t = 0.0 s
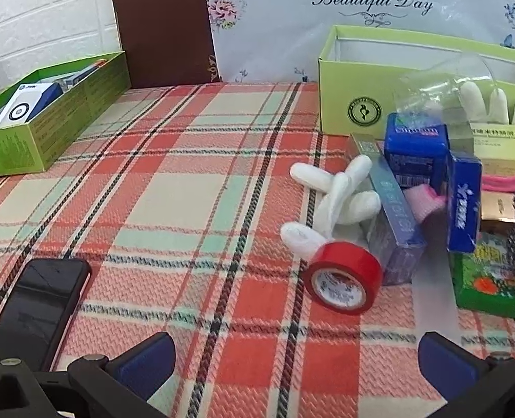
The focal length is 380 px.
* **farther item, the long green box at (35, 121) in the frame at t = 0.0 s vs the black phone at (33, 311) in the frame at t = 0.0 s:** The long green box.
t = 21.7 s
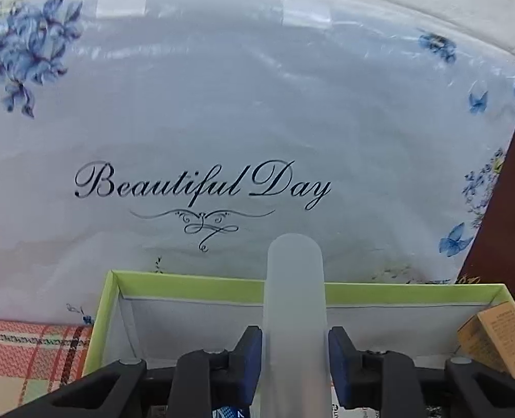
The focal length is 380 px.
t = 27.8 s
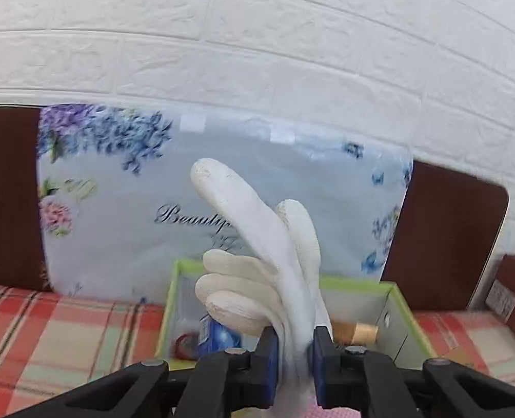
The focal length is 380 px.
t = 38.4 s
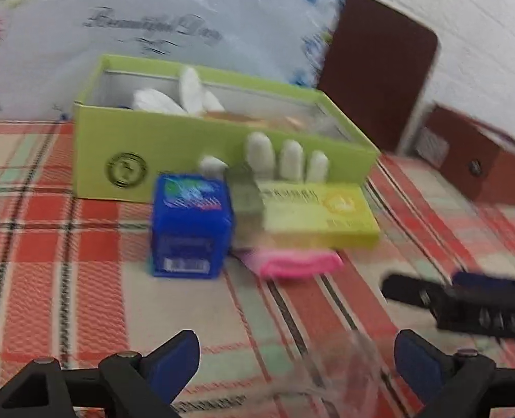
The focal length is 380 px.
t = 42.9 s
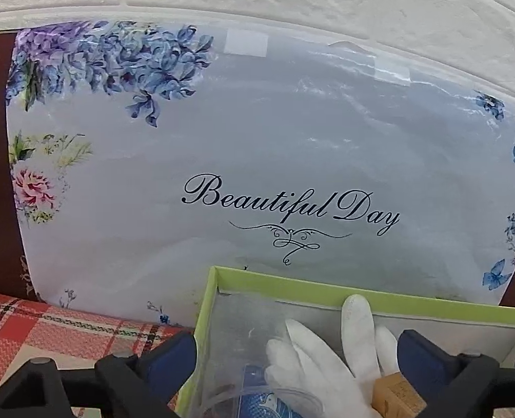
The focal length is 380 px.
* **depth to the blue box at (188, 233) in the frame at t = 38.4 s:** 24.4 cm.
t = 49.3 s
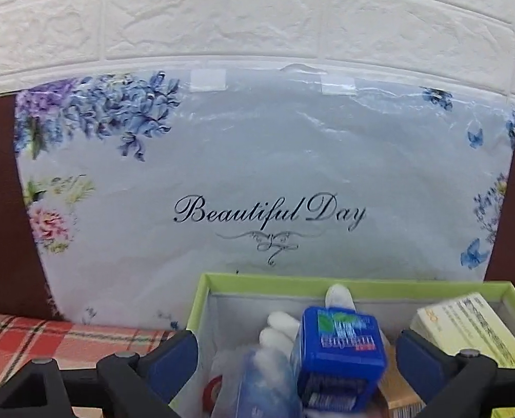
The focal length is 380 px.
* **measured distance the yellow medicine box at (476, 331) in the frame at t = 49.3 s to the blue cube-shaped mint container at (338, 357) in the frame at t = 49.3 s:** 11.3 cm.
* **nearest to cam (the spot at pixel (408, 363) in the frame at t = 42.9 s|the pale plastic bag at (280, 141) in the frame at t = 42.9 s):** The spot at pixel (408, 363) in the frame at t = 42.9 s.
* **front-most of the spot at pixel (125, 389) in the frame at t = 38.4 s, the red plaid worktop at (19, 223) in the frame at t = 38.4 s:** The spot at pixel (125, 389) in the frame at t = 38.4 s.
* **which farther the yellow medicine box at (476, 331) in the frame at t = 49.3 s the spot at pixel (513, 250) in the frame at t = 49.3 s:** The spot at pixel (513, 250) in the frame at t = 49.3 s.
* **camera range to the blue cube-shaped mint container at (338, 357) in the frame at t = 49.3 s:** 21.2 cm.
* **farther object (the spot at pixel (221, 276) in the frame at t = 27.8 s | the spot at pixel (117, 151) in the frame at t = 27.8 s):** The spot at pixel (117, 151) in the frame at t = 27.8 s.
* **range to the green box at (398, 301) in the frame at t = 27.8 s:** 43.5 cm.
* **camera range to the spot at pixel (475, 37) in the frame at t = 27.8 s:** 43.9 cm.
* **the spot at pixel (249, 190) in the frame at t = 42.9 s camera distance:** 28.5 cm.
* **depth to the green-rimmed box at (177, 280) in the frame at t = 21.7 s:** 21.8 cm.
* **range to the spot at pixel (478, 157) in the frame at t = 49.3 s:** 31.5 cm.
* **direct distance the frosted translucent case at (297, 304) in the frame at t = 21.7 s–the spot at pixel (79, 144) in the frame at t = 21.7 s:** 16.4 cm.
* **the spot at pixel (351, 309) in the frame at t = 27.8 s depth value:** 46.7 cm.
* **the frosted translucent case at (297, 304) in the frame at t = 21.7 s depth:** 15.1 cm.
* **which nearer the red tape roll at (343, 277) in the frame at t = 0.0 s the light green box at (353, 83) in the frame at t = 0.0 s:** The red tape roll.
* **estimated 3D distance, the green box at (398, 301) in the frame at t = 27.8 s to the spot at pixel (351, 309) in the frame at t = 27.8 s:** 6.4 cm.
